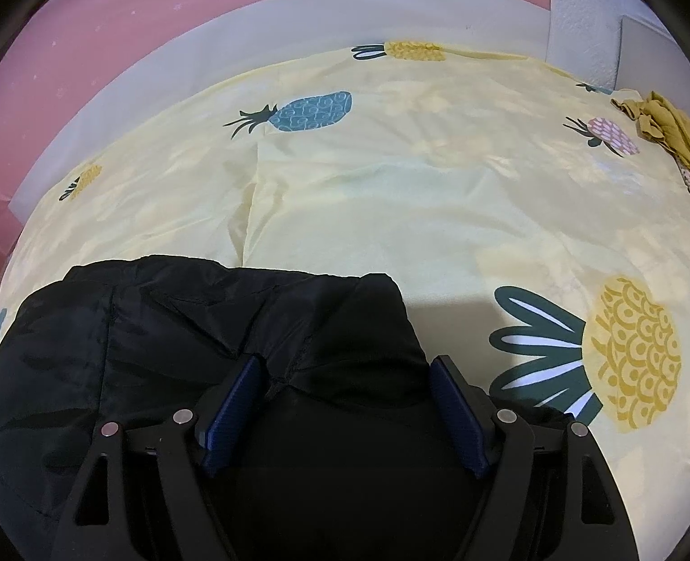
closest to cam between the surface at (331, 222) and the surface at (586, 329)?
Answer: surface at (586, 329)
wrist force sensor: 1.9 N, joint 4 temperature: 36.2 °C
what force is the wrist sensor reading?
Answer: 1.9 N
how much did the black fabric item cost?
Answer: i can't tell its price from a photo.
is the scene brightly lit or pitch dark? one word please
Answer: bright
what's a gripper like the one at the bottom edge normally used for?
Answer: grasping and holding things
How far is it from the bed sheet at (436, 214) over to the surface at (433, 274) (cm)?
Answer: 4.6
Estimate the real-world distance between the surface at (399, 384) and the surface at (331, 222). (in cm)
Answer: 11.3
